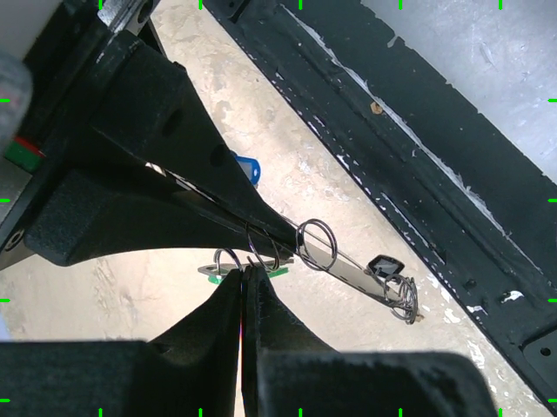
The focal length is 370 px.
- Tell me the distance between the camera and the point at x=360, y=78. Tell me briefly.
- Estimated at 34.2cm.
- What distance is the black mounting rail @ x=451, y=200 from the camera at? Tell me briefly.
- The camera is 31.0cm from the black mounting rail @ x=451, y=200.
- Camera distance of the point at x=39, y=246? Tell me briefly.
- It's about 7.8cm away.
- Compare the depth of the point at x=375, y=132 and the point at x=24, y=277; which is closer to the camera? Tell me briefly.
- That would be the point at x=375, y=132.
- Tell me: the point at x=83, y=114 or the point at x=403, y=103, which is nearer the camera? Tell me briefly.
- It's the point at x=83, y=114.
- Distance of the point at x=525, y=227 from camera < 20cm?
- No.
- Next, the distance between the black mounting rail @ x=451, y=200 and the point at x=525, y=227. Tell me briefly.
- Straight line: 5.6cm.
